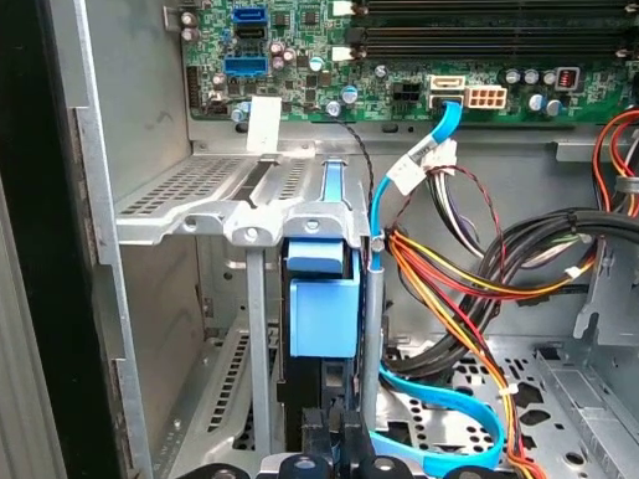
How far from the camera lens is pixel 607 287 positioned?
0.834 ft

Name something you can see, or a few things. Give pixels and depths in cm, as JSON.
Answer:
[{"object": "disk", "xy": [319, 309], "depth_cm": 15.4}]

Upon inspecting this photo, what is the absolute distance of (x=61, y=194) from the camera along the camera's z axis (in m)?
0.127

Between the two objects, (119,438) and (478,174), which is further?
(478,174)

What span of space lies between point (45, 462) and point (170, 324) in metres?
0.244

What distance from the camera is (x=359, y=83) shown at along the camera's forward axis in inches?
10.40

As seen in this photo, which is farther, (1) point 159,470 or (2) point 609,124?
(2) point 609,124

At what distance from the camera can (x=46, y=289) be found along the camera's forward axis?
0.136m

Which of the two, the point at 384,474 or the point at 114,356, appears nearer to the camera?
the point at 384,474

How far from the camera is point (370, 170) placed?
11.45 inches

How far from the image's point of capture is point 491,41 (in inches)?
9.88

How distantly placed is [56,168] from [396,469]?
0.111 m

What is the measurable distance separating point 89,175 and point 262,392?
91 millimetres

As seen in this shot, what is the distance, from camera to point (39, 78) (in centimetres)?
11.7

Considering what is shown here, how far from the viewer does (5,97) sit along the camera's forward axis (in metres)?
0.118

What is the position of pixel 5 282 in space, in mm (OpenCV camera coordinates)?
(-222, 30, 336)

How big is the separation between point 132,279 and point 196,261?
10.1 cm

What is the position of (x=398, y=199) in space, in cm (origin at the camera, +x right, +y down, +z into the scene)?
(4.7, -2.4, 29.7)
